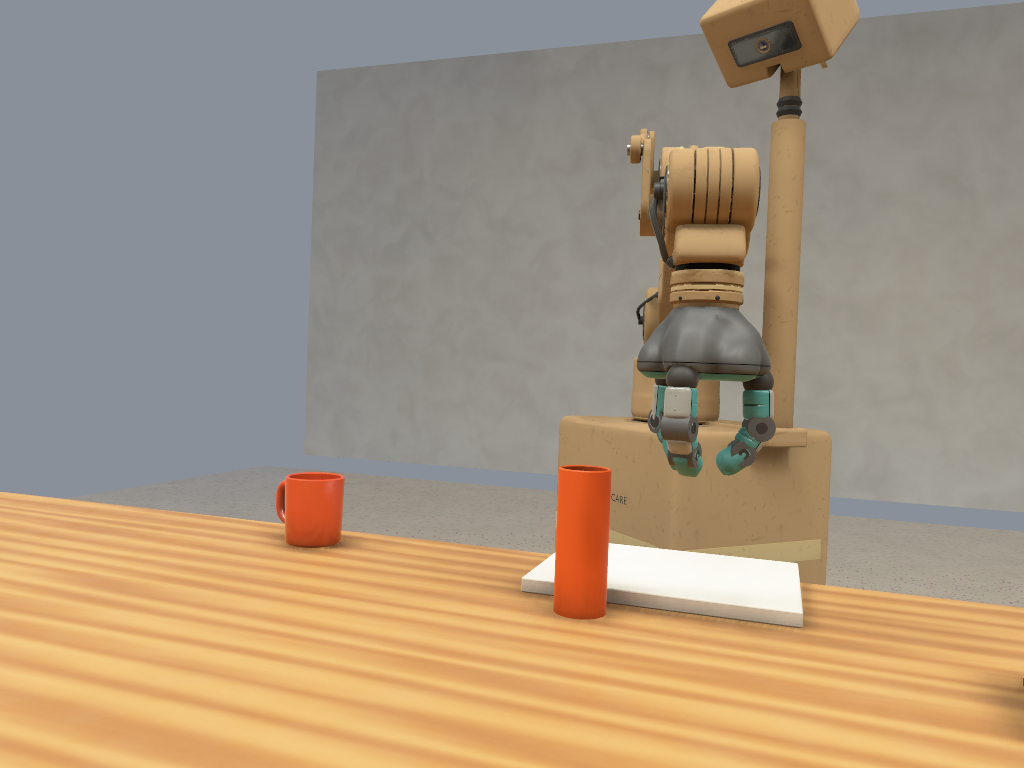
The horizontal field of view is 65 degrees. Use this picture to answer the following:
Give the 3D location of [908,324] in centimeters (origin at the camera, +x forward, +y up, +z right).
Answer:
(699.2, 52.3, 348.5)

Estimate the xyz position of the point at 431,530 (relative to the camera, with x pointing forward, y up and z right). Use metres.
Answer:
(5.042, -0.928, -0.510)

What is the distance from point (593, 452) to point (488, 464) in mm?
6921

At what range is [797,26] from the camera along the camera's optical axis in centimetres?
114.5

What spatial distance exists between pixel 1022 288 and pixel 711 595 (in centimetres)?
732.7

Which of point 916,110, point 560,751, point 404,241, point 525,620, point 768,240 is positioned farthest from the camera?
point 404,241

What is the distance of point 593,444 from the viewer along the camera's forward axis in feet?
4.54

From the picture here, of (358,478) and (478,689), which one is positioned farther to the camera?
(358,478)

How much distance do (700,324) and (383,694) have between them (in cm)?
35.9

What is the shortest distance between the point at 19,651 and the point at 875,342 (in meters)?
7.45

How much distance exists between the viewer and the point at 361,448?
8.73 metres

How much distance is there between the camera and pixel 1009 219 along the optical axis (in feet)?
22.12

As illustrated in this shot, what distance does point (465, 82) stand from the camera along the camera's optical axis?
27.316ft

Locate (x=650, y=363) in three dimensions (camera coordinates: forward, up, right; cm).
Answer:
(65.3, 1.7, 11.4)

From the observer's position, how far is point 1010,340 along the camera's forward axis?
6743 mm

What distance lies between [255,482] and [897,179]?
6.18 metres

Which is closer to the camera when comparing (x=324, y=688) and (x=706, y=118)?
(x=324, y=688)

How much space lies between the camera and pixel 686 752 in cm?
46.0

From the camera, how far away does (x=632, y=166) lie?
25.483 ft

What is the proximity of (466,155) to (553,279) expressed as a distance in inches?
64.41

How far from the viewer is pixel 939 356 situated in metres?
6.92

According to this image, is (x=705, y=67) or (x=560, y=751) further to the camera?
(x=705, y=67)

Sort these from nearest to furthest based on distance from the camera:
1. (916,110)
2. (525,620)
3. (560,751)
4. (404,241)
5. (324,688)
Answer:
(560,751) → (324,688) → (525,620) → (916,110) → (404,241)
